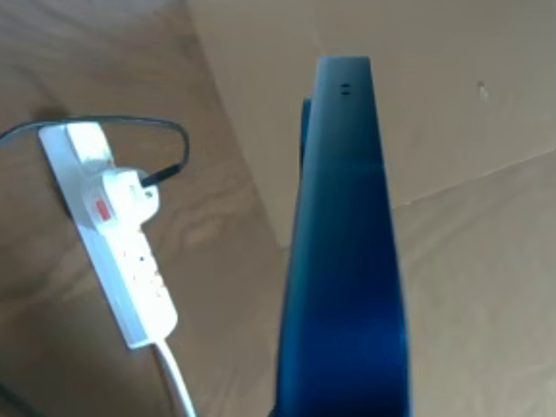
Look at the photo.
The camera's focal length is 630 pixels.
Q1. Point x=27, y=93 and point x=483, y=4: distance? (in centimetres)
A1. I get 58.5 cm.

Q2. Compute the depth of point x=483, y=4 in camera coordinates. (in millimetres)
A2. Close to 827 mm.

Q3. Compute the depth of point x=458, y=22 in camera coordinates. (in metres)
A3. I'd estimate 0.843 m.

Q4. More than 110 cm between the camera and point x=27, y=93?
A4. No.

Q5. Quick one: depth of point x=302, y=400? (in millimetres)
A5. Point x=302, y=400 sits about 62 mm away.

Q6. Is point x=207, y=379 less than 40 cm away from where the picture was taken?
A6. No.

